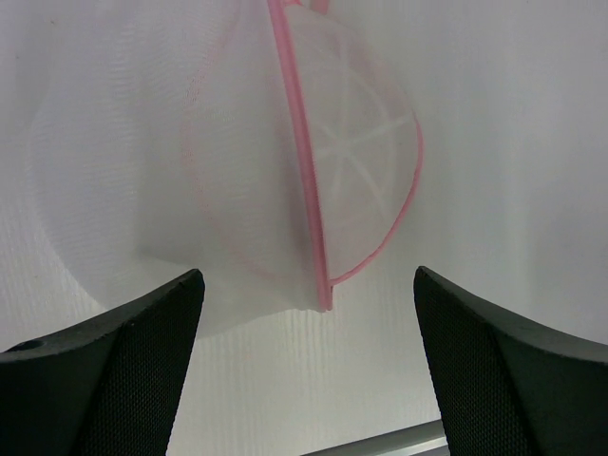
In this picture, how far from the camera is the point at column 345, row 323? Report lengths in inches. No need to be exact.
10
Between the point at column 452, row 313 and the point at column 44, row 331, which is further from where the shot was taken?
point at column 44, row 331
What distance is the point at column 521, row 394 from the camera at? Report lengths in inches. No need to be exact.
3
Camera-to-point at column 525, row 337 range? Report lengths in inches. No need to be exact.
3
From the camera's point of view, is the point at column 577, row 108 more than 30 inches away? Reply YES or NO.
NO
Give me the range from the camera to the point at column 511, row 235. Report lengths in inches. No need to be exact.
12
